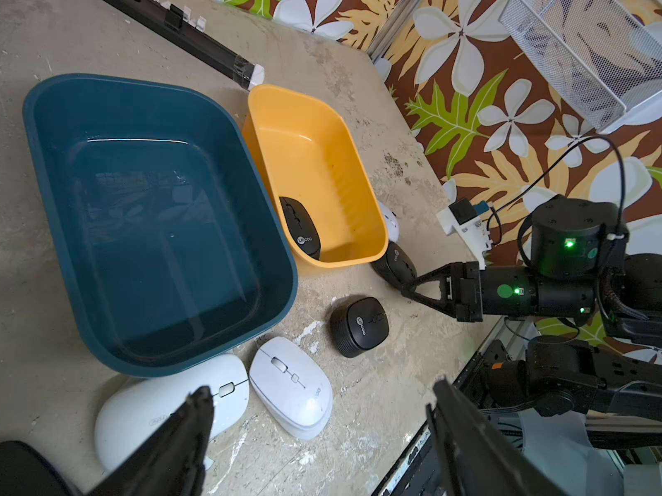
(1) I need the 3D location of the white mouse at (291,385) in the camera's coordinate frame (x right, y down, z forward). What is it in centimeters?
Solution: [-3.6, 12.7, 26.5]
